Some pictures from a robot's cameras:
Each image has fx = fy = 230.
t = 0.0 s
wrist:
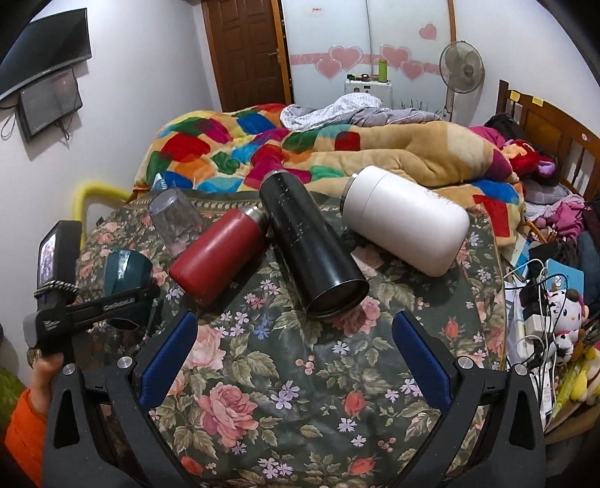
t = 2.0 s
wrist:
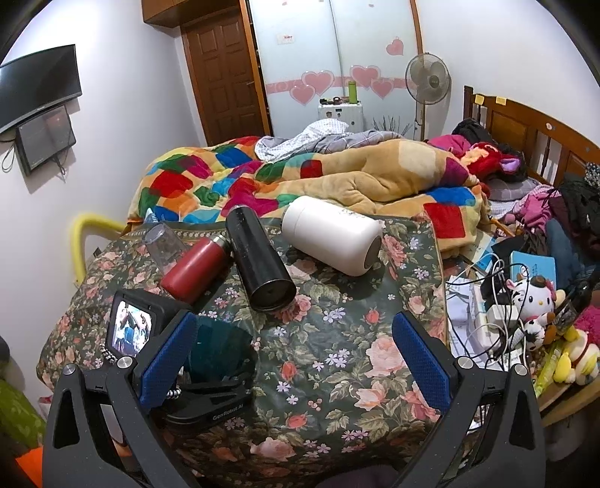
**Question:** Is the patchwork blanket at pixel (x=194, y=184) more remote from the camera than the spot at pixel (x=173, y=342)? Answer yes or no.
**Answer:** Yes

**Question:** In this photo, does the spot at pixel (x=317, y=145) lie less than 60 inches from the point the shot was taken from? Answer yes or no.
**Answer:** Yes

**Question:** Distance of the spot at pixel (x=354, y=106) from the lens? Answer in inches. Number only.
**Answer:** 57.9

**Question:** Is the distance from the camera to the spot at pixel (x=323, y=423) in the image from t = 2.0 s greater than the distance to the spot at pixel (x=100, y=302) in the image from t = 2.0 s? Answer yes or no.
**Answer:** No

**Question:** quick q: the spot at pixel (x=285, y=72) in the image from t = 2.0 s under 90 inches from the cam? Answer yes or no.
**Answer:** Yes

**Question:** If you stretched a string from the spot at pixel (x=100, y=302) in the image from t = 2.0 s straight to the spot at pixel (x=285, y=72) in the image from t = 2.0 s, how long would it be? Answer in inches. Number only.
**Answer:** 82.3

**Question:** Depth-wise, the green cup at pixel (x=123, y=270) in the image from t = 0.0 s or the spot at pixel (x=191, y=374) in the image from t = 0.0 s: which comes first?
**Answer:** spot at pixel (x=191, y=374) in the image from t = 0.0 s

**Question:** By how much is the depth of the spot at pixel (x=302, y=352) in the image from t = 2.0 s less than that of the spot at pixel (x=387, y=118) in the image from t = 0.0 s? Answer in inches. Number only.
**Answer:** 13.8

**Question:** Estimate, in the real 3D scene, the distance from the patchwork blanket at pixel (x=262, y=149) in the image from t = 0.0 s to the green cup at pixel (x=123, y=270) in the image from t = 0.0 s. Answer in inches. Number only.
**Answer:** 20.3

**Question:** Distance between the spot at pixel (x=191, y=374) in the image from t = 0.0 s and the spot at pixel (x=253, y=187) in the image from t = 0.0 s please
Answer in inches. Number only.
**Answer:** 16.6

